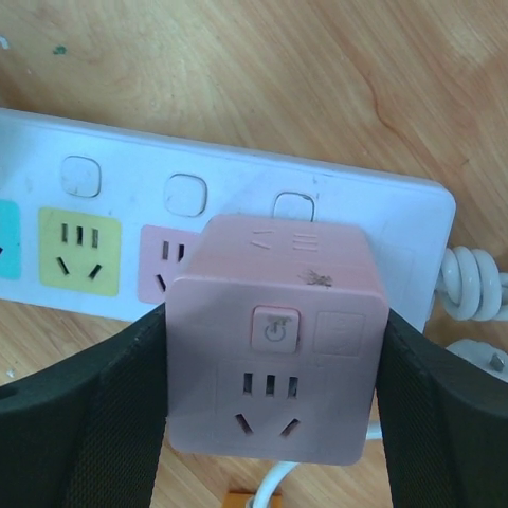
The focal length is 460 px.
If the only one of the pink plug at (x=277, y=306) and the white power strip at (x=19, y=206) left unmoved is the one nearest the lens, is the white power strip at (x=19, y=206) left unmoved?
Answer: no
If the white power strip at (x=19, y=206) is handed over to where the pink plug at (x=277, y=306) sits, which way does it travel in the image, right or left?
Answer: right
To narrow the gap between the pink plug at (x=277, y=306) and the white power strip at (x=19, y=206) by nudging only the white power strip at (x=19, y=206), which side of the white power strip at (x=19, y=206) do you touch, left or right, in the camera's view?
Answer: left
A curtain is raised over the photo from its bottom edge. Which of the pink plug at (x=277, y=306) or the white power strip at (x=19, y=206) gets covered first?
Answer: the pink plug
